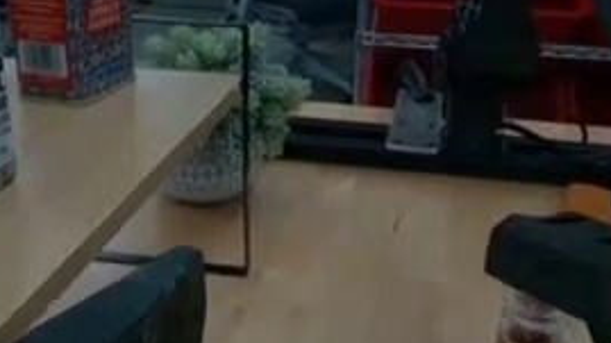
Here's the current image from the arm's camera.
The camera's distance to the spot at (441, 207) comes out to 638 millimetres.
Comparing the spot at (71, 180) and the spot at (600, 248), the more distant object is the spot at (71, 180).
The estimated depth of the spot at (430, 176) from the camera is 700 millimetres.
